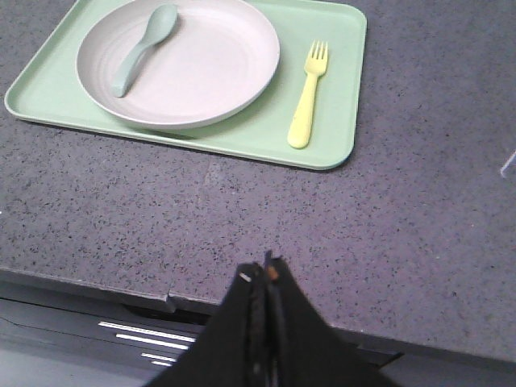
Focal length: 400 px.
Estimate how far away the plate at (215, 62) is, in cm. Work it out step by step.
Physical span ≈ 21.7 cm
Opposite edges: (76, 64), (276, 64)
Span in pixels = 276 − 76 = 200 px
Distance from the camera = focal length × physical span / span in pixels = 400 × 21.7 / 200 = 43.4 cm
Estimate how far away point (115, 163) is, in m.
0.398
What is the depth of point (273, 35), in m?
0.453
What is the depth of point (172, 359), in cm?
71.6
